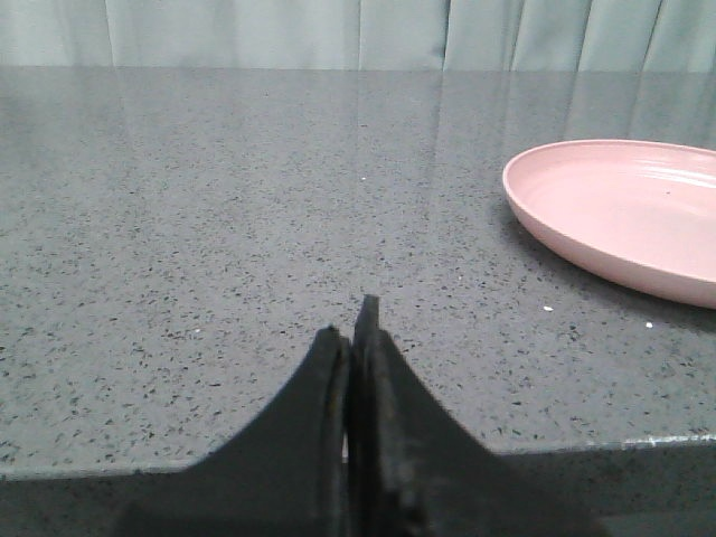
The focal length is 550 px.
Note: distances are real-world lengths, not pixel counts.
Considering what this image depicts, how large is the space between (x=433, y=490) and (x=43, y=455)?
162 mm

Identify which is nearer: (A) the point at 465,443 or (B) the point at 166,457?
(A) the point at 465,443

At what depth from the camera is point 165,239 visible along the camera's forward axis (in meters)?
0.303

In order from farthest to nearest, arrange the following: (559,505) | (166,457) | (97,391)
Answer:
(97,391)
(166,457)
(559,505)

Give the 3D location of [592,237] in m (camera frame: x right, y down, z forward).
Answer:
(0.128, -0.003, 0.302)

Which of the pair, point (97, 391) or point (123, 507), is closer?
point (123, 507)

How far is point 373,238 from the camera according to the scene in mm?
308

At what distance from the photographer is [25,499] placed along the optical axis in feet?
0.561

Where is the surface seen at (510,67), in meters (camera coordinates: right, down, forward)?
(0.208, -0.241, 0.755)

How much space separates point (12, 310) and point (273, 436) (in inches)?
8.63

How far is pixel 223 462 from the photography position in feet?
0.219

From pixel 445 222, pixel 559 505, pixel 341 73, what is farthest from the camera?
pixel 341 73

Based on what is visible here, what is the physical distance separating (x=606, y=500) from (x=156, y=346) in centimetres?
17.7

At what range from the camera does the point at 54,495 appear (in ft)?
0.562

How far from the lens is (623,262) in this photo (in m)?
0.239

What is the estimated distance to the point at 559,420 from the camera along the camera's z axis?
19.2cm

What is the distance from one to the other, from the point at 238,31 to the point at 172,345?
579mm

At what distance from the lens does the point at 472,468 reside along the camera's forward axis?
0.068 meters

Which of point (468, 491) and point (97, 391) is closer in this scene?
point (468, 491)

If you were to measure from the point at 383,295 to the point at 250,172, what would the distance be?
181 millimetres

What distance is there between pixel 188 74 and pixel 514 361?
0.596 metres

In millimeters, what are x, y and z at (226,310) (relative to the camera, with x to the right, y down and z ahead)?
(-59, 30, 246)

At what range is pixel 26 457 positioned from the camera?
175mm
